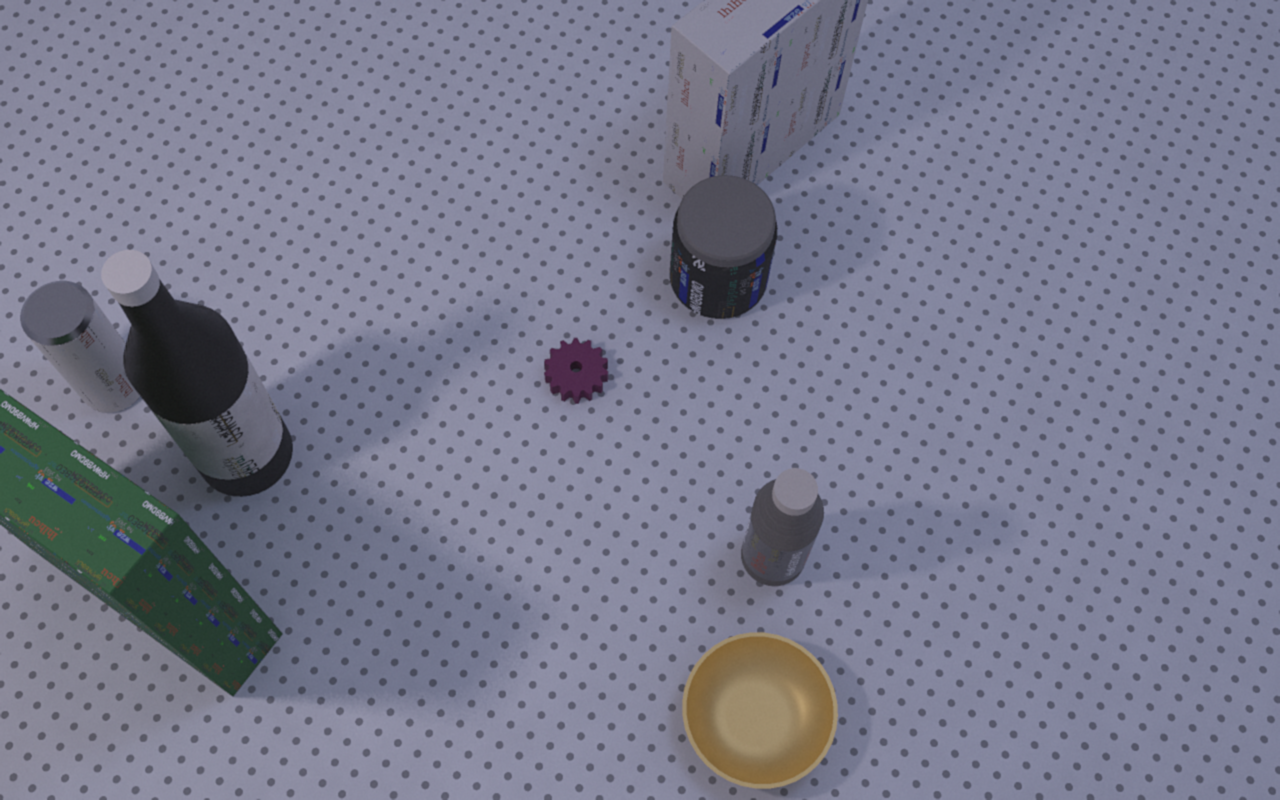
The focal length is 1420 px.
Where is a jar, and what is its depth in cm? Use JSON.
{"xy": [722, 247], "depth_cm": 110.1}
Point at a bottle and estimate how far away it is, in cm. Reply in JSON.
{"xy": [782, 528], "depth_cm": 99.2}
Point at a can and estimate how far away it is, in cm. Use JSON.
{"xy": [79, 344], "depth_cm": 104.0}
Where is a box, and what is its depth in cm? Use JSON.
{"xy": [754, 84], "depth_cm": 107.8}
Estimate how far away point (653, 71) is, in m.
1.290
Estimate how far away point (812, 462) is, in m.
1.142
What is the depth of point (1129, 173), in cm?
125.5
